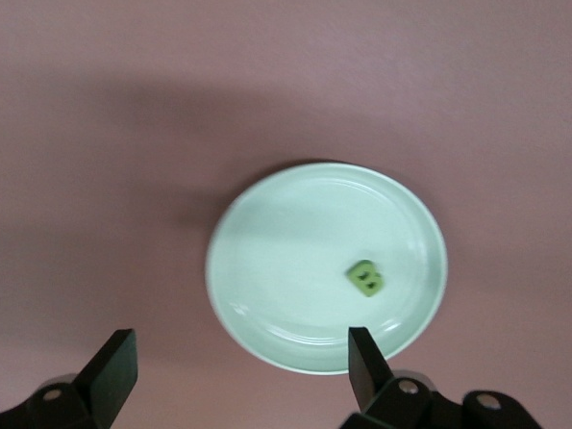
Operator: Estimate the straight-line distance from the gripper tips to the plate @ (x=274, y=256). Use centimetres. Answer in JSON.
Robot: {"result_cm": 16.7}
